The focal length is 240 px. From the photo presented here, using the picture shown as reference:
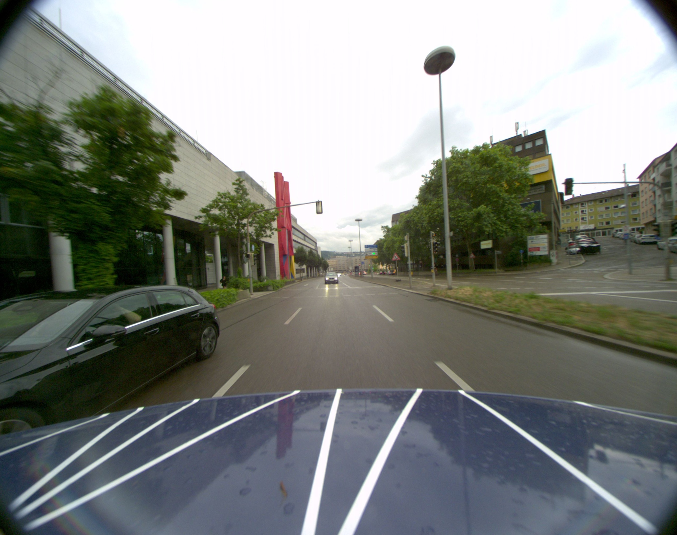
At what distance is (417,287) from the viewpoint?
58.2ft

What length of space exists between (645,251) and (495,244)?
669 inches

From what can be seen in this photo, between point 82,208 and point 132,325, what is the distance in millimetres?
7294

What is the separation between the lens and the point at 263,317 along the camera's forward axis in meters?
8.80

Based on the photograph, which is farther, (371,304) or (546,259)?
(546,259)

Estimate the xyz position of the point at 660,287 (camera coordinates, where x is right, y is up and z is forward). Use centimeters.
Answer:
(1600, -88, 1187)

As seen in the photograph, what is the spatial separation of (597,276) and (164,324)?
28.0 metres

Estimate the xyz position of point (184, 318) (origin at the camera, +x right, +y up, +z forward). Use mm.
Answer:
(-2542, -785, 3881)

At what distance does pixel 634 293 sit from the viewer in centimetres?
1044

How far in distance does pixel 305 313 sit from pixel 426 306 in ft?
15.9

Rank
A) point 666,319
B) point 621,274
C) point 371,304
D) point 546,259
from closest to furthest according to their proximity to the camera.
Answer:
point 666,319 < point 371,304 < point 621,274 < point 546,259

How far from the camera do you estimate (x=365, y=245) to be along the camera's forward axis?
119ft

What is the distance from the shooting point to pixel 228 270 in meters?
50.9

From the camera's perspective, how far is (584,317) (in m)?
5.92

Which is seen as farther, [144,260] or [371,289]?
[144,260]

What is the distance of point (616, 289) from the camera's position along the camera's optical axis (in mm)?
12013

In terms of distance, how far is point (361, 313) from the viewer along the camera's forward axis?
29.0 ft

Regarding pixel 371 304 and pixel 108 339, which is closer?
pixel 108 339

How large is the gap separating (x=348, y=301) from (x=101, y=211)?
10.1m

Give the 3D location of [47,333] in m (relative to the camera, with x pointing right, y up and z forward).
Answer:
(-3.90, -0.84, 3.18)

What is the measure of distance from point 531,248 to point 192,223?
4168 centimetres

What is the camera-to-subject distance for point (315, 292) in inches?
690

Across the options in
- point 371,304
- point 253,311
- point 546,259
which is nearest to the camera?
point 253,311
